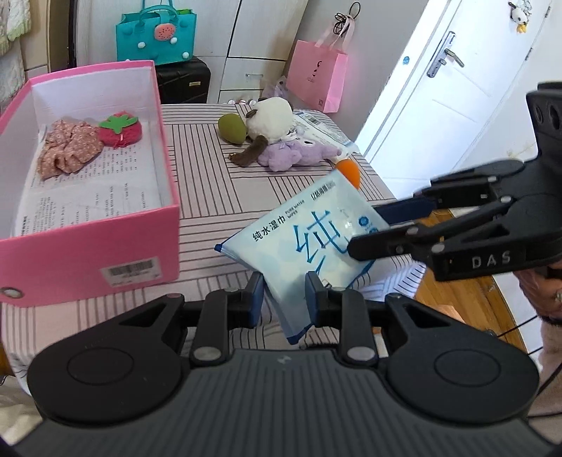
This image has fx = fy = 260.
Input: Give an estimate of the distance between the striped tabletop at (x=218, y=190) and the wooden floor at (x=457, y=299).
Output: 149.1 centimetres
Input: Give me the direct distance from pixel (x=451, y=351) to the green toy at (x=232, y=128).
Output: 38.8 centimetres
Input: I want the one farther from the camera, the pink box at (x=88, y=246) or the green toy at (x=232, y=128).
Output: The green toy
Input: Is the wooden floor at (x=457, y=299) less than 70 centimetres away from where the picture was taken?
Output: No
